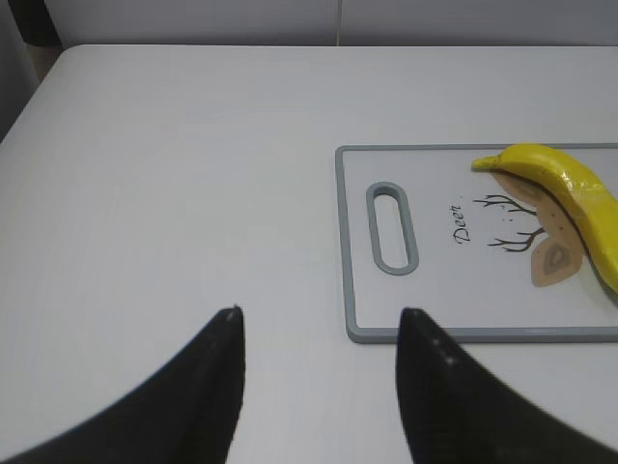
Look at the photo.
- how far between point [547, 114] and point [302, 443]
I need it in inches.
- about 17.8 inches
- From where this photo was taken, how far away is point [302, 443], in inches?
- about 12.8 inches
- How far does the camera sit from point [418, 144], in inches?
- about 20.7 inches
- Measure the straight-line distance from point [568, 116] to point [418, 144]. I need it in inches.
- about 7.1 inches
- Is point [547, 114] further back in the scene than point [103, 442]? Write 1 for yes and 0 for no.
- 1
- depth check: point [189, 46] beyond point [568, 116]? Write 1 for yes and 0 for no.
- 1
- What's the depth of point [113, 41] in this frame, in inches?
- about 27.1 inches
